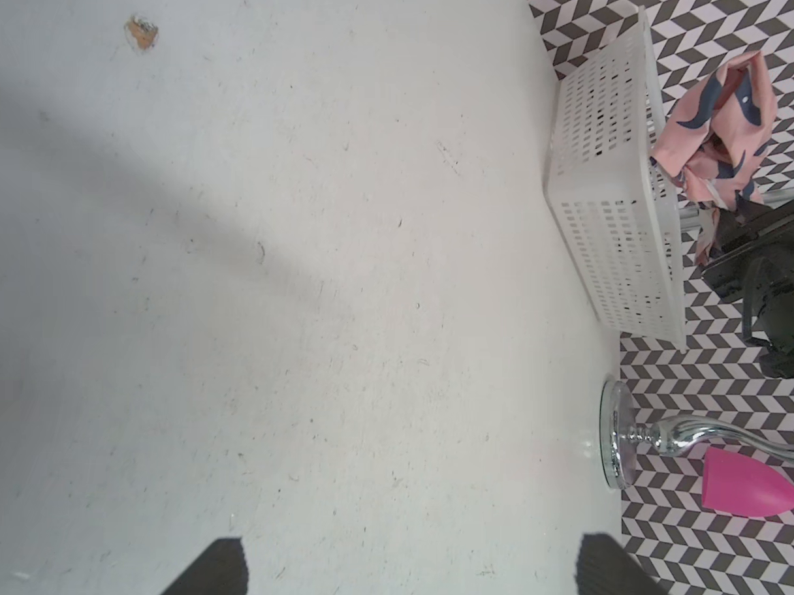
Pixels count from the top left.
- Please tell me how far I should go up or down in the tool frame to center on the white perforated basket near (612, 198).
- 39 millimetres down.
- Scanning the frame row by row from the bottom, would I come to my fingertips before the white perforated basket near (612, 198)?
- Yes.
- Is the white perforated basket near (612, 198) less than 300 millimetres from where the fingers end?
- No.
